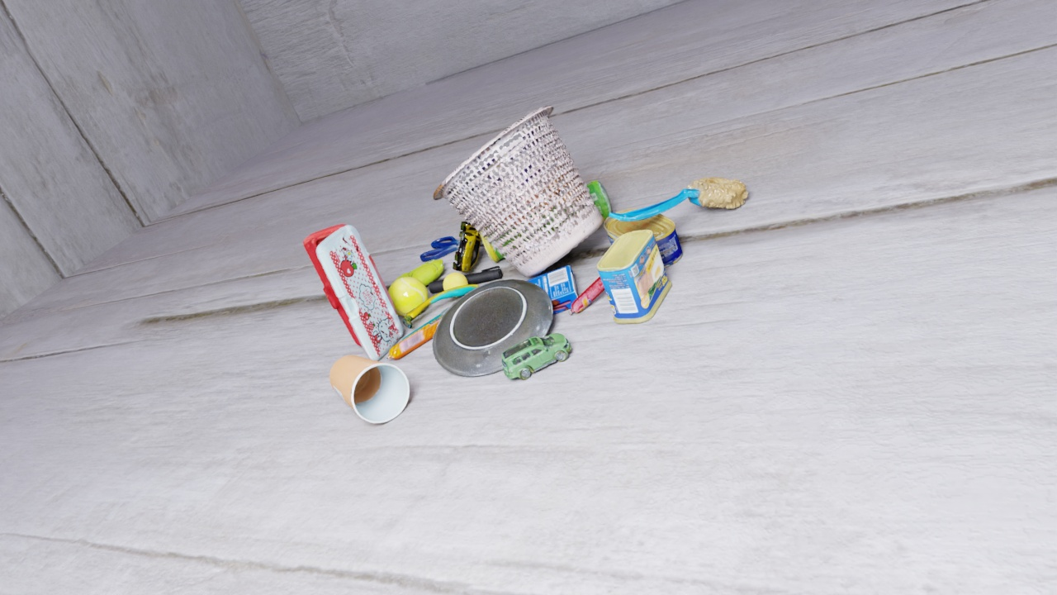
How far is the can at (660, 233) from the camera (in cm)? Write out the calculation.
Opposite edges: (606, 219), (683, 252)
Real size across the view ≈ 12.3 cm
Size in pixels = sqrt((683 - 606)^2 + (252 - 219)^2) = 84 px
Focal length ≈ 760 px
Depth = focal length * real size / size in pixels = 760 * 12.3 / 84 = 111.3 cm
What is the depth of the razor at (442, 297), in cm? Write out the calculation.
Opposite edges: (405, 325), (474, 285)
Real size across the view ≈ 12.5 cm
Size in pixels = sqrt((474 - 405)^2 + (325 - 285)^2) = 80 px
Depth = focal length * real size / size in pixels = 760 * 12.5 / 80 = 118.8 cm
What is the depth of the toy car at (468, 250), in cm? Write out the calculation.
Opposite edges: (472, 226), (463, 272)
Real size across the view ≈ 8.1 cm
Size in pixels = sqrt((472 - 463)^2 + (272 - 226)^2) = 47 px
Depth = focal length * real size / size in pixels = 760 * 8.1 / 47 = 131.0 cm
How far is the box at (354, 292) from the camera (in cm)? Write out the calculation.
Opposite edges: (323, 228), (386, 354)
Real size across the view ≈ 20.7 cm
Size in pixels = sqrt((386 - 323)^2 + (354 - 228)^2) = 141 px
Depth = focal length * real size / size in pixels = 760 * 20.7 / 141 = 111.6 cm
